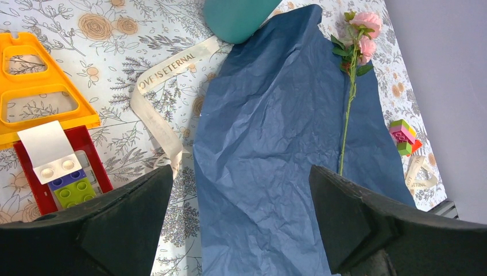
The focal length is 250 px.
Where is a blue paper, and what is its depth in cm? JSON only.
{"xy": [273, 119], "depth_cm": 43.3}
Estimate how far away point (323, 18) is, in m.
0.608
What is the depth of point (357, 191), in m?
0.099
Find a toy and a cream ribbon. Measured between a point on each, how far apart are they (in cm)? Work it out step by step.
Toy: pixel (47, 81), depth: about 27.3 cm
Cream ribbon: pixel (416, 184), depth: about 66.5 cm
Offset in the image plane: about 71.2 cm
Depth offset = 66.5 - 27.3 = 39.2 cm
Distance = sqrt(offset in the image plane^2 + depth offset^2) = sqrt(71.2^2 + 39.2^2) = 81.3 cm
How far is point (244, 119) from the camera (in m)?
0.362
